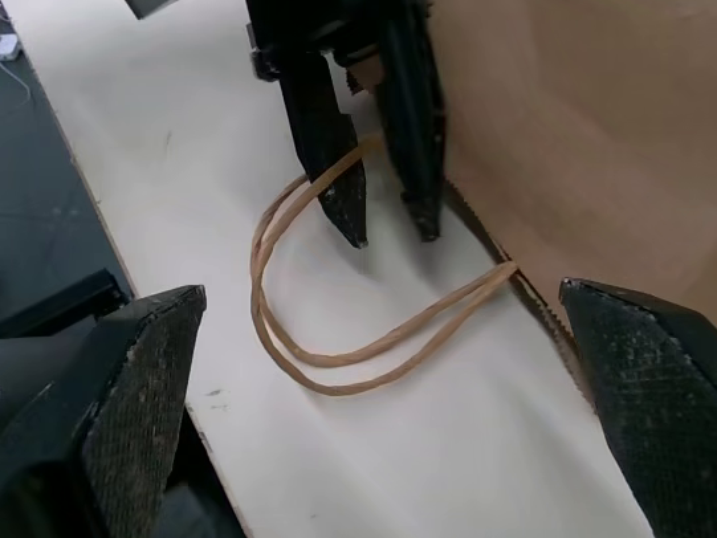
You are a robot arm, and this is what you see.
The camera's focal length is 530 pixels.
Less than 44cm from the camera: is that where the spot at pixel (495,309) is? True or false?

True.

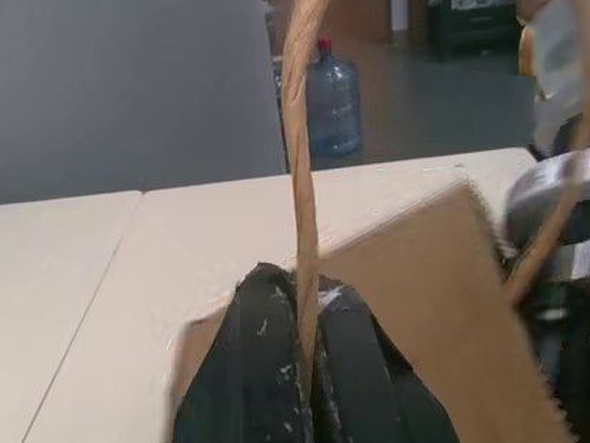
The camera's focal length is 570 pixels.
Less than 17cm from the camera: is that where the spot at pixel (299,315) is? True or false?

True.

